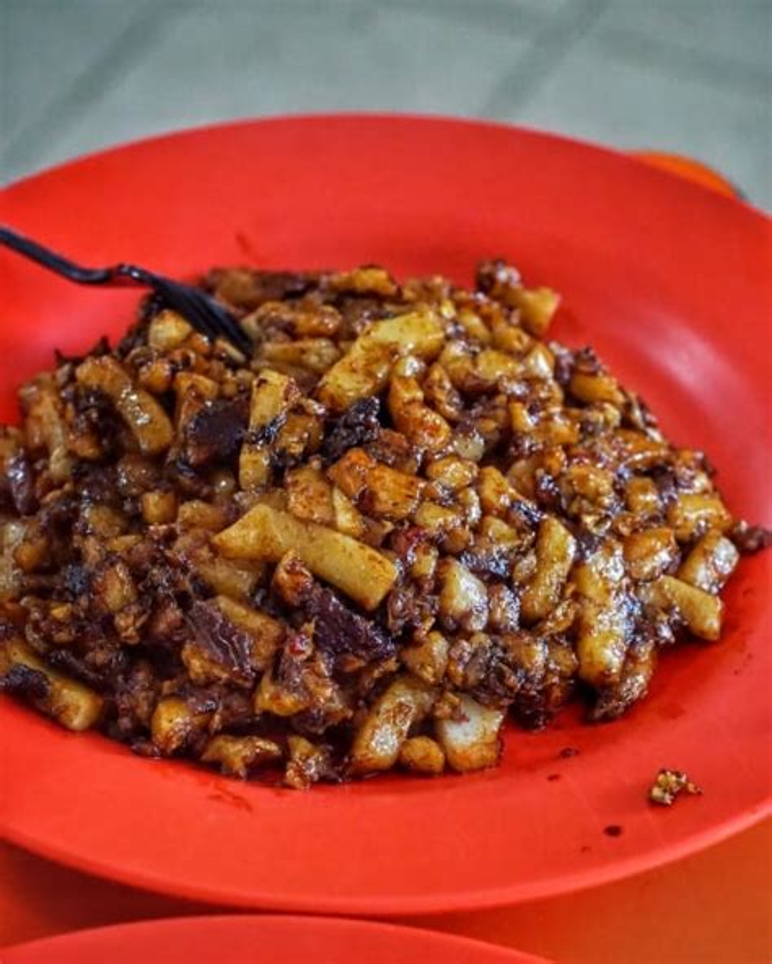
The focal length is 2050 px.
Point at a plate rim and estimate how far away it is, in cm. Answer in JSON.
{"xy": [285, 924], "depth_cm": 55.2}
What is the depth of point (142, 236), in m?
0.766
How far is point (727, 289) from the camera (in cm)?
73.0
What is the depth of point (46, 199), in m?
0.765
